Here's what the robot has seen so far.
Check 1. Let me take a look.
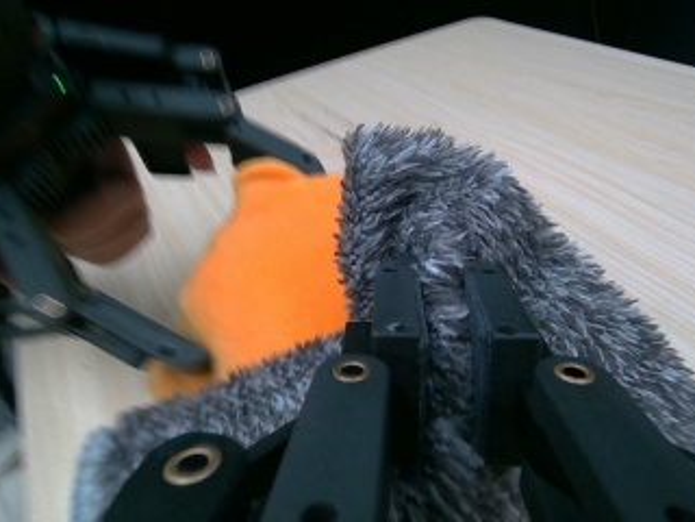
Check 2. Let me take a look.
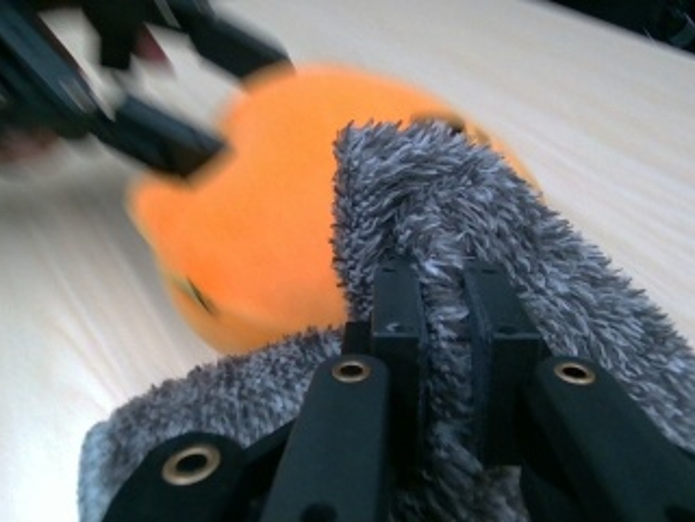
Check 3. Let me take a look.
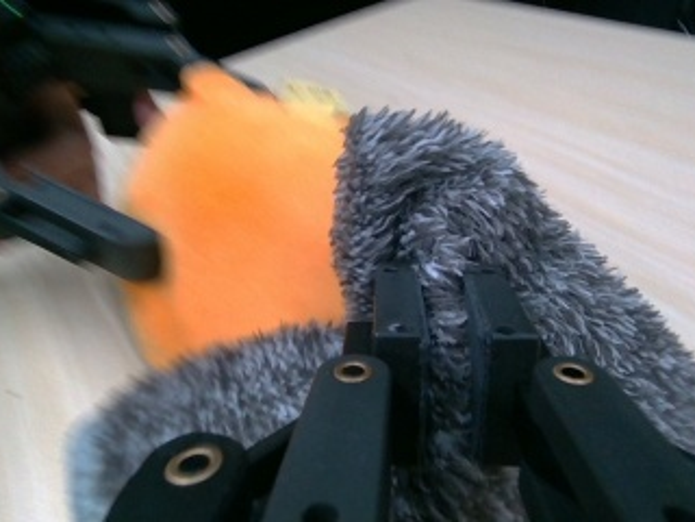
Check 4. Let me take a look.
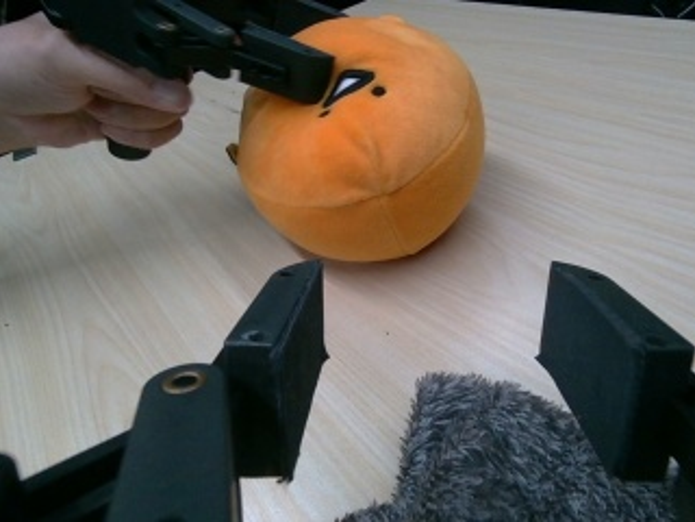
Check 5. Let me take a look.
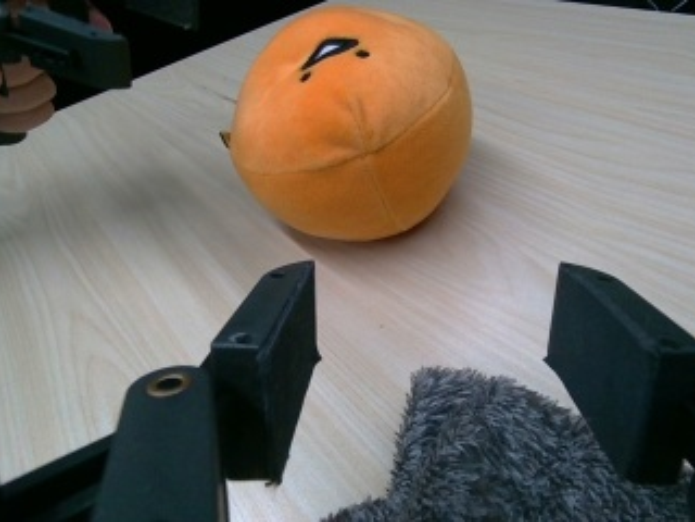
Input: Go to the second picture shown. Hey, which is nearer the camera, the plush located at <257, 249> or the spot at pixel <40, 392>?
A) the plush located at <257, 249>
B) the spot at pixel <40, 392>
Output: A)
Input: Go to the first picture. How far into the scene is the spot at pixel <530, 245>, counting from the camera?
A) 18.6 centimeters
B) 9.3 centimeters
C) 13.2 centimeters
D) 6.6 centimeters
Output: B)
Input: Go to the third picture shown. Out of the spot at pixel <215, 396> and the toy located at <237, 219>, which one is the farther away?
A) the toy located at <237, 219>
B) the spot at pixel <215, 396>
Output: A)
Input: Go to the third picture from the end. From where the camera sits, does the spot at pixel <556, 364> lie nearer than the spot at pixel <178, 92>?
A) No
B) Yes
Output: B)
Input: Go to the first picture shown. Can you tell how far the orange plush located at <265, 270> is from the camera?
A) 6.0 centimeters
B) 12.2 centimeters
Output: B)
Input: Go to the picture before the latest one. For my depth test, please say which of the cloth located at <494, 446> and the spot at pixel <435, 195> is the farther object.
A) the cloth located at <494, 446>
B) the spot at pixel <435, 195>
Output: B)
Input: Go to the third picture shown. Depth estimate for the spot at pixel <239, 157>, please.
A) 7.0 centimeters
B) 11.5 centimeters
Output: B)
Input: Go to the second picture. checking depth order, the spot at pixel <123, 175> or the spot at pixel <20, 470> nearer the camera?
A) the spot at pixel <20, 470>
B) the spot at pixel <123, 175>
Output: A)
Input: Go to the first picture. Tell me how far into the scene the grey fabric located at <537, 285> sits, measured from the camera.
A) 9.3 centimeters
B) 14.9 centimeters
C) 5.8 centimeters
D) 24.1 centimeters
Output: A)
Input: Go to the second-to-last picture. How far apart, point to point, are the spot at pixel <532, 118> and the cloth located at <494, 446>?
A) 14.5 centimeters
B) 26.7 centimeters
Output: B)
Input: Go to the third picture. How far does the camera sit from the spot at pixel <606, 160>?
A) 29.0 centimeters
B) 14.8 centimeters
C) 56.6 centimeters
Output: A)
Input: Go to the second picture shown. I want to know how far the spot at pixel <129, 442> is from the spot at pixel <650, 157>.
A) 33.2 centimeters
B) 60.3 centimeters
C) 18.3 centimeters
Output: A)
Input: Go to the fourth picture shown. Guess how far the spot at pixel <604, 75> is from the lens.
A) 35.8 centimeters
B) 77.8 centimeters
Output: A)
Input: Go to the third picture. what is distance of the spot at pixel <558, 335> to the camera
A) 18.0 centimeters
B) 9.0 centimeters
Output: B)
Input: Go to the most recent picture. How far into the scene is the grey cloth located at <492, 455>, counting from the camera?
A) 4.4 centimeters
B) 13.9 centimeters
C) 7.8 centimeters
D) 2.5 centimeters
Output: B)
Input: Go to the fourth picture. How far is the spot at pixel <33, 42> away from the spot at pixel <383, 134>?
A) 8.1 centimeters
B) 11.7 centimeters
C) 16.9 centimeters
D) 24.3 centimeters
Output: C)
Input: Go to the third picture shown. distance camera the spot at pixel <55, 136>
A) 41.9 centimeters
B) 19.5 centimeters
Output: B)
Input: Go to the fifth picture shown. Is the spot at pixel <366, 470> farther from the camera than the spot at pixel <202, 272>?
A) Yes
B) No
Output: B)
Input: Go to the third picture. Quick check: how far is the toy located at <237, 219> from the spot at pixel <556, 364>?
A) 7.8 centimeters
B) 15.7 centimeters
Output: A)
